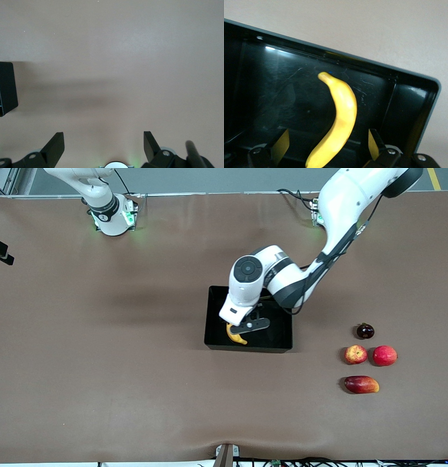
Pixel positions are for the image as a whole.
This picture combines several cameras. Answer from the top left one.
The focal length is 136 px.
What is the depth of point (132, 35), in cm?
59.8
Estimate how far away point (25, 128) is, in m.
0.713
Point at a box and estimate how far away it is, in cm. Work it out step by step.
Location: (8, 88)
Edges: (9, 62), (9, 111)
Apparent span = 111 − 62 = 49 px
Physical span ≈ 22.6 cm
Depth = focal length × physical span ÷ apparent span = 136 × 22.6 ÷ 49 = 62.7 cm
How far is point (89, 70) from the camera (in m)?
0.638
